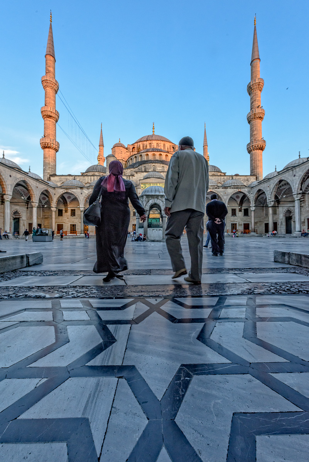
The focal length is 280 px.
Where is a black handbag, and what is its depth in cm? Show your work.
Pixel: (93, 213)
Endpoints: (89, 225), (101, 188)
Span in the image = √((101 − 89)² + (225 − 188)²) = 39 px
Real span ≈ 46.5 cm
Depth = focal length × real span / span in the image = 280 × 46.5 / 39 = 333.8 cm
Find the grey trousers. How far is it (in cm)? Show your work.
Pixel: (193, 240)
Endpoints: (183, 210), (192, 278)
Span in the image = √((192 − 183)² + (278 − 210)²) = 69 px
Real span ≈ 83.6 cm
Depth = focal length × real span / span in the image = 280 × 83.6 / 69 = 339.2 cm
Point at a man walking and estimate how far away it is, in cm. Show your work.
Pixel: (186, 207)
Endpoints: (186, 136), (186, 280)
Span in the image = 280 − 136 = 144 px
Real span ≈ 174.9 cm
Depth = focal length × real span / span in the image = 280 × 174.9 / 144 = 340.1 cm
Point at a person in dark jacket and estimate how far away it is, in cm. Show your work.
Pixel: (114, 220)
Endpoints: (107, 281), (118, 160)
Span in the image = √((118 − 107)² + (281 − 160)²) = 121 px
Real span ≈ 153.7 cm
Depth = focal length × real span / span in the image = 280 × 153.7 / 121 = 355.7 cm
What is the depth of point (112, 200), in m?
3.544
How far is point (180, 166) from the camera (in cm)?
342.4
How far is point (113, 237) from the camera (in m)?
3.504
